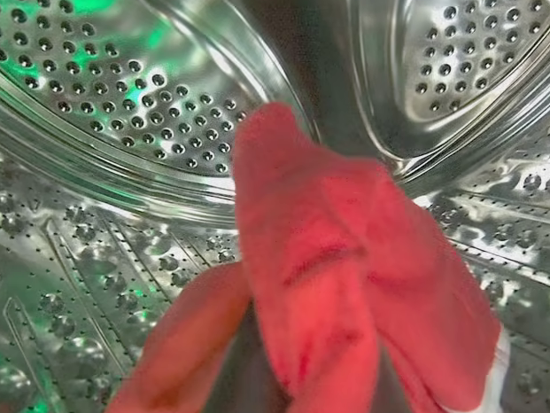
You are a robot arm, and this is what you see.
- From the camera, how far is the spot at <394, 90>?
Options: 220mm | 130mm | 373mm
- 373mm
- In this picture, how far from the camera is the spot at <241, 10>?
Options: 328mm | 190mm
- 328mm
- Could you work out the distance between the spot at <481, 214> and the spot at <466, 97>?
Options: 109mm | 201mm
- 109mm
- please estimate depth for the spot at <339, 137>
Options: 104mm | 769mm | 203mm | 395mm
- 395mm
